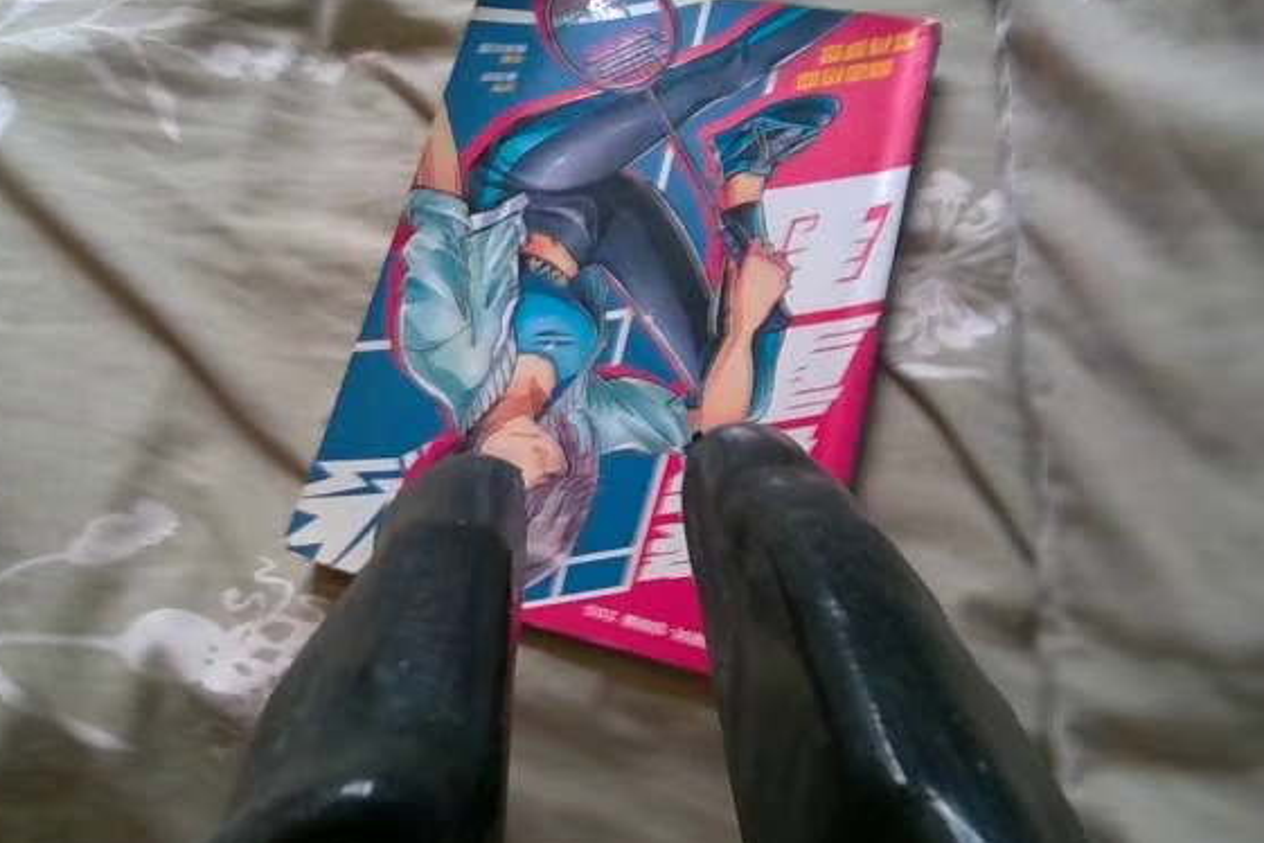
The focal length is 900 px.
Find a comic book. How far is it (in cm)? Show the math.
Location: (641, 255)
Endpoints: (400, 225), (873, 365)
Apparent span = √((873 − 400)² + (365 − 225)²) = 493 px
Real span ≈ 14.8 cm
Distance = focal length × real span ÷ apparent span = 900 × 14.8 ÷ 493 = 27.0 cm
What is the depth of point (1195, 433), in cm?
19.3
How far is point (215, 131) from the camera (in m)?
0.314
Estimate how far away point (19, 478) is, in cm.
28.2
